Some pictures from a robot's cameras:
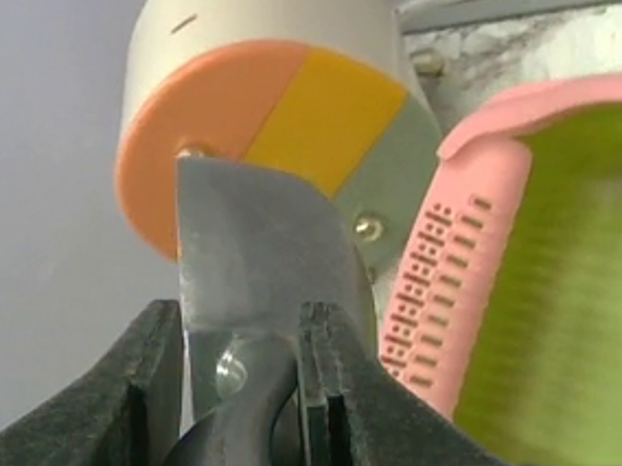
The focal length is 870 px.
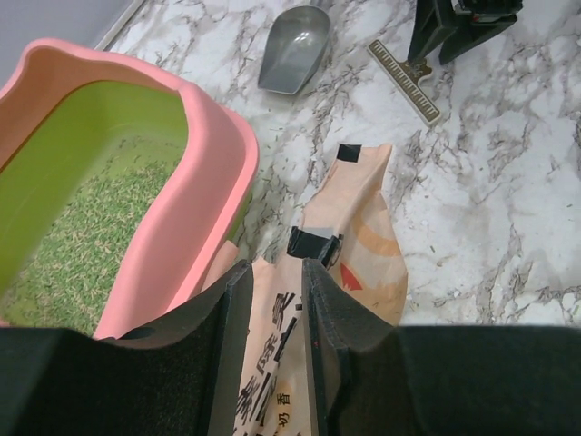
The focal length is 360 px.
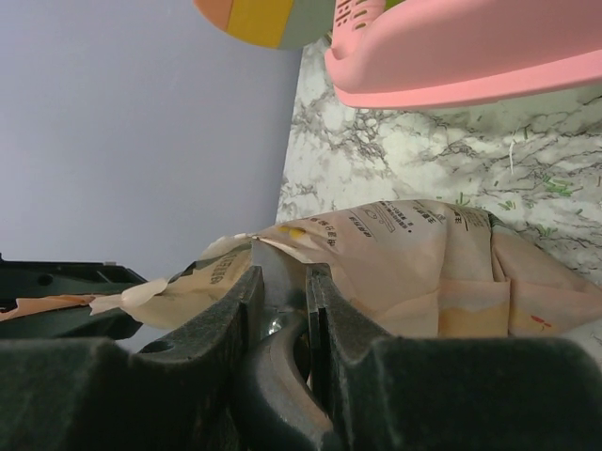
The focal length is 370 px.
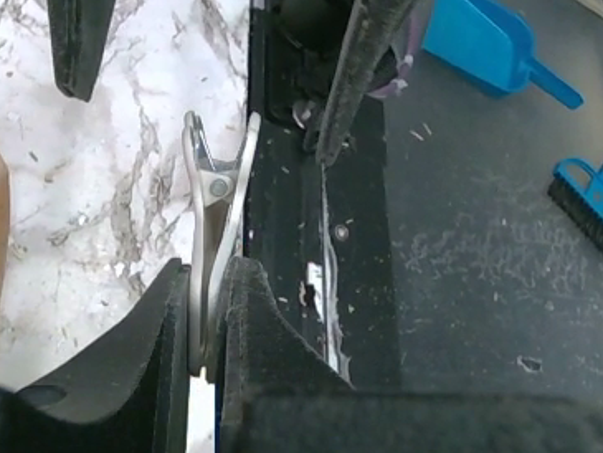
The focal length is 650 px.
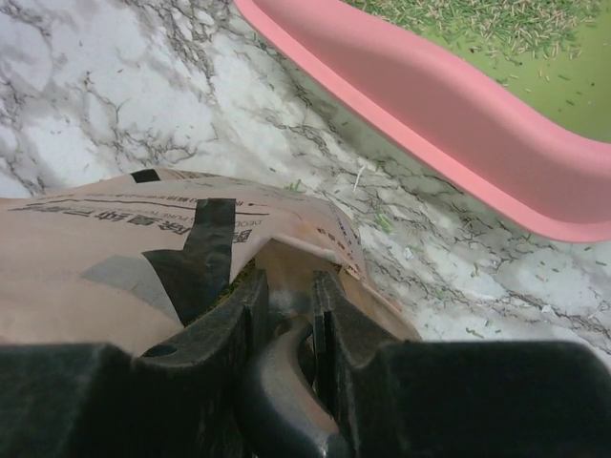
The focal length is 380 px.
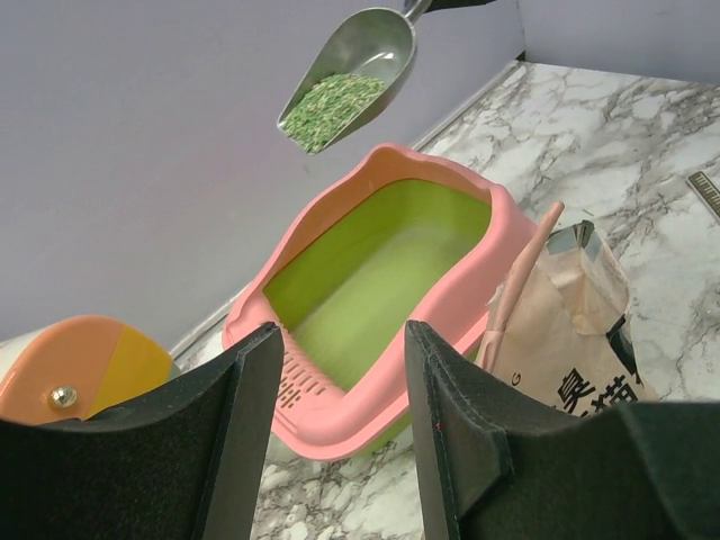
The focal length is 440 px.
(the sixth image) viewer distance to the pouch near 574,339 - 24.3 cm
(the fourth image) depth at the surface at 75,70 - 17.2 cm
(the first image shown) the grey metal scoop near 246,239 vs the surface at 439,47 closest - The grey metal scoop near 246,239
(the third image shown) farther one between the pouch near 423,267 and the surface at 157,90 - The surface at 157,90
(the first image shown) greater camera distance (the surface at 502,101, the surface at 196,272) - The surface at 502,101
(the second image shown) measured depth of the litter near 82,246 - 41.6 cm
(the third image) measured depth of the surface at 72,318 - 24.5 cm
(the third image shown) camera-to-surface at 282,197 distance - 76.7 cm
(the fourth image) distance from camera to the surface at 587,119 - 73.3 cm
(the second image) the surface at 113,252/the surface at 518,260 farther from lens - The surface at 113,252
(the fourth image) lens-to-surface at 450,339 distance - 51.3 cm
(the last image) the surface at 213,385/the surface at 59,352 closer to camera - The surface at 213,385
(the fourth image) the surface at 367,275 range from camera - 49.1 cm
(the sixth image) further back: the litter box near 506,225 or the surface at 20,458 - The litter box near 506,225
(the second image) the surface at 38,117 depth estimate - 40.1 cm
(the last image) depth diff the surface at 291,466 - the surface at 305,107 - 12.3 cm
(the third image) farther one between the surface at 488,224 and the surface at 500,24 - The surface at 488,224
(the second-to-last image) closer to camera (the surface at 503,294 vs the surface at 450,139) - The surface at 450,139
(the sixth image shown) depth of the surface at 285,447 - 52.4 cm
